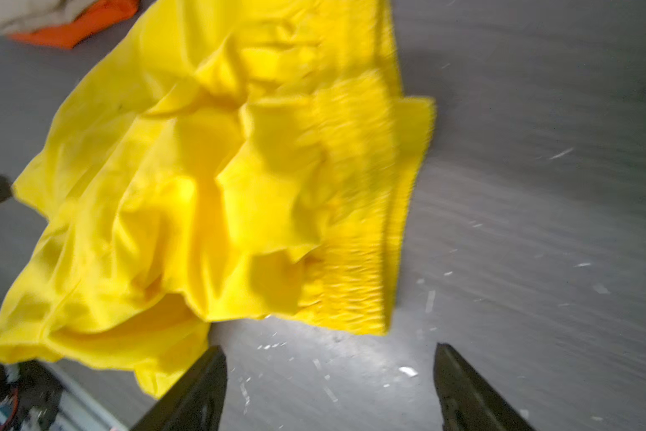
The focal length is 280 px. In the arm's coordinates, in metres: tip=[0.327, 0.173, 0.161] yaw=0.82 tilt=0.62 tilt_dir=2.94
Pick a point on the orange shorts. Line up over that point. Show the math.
Orange shorts: at (88, 24)
Where the gripper would land: (387, 274)
Error right in the picture ≈ -0.348 m
Error up in the picture ≈ 0.257 m
Picture right, in the arm's axes = (cos(yaw), sin(yaw)) = (cos(0.82), sin(0.82)) = (0.682, 0.731)
Picture up, in the arm's axes = (-sin(yaw), cos(yaw)) = (-0.731, 0.682)
Move = error right × picture right + error up × picture up = -0.348 × (0.682, 0.731) + 0.257 × (-0.731, 0.682) = (-0.425, -0.079) m
New position = tip + move = (0.327, 0.173) + (-0.425, -0.079) = (-0.098, 0.094) m
Length of the move = √((-0.425)² + (-0.079)²) = 0.432 m
Lined up to begin with (within 0.02 m)? 0.432 ≥ 0.02, so no
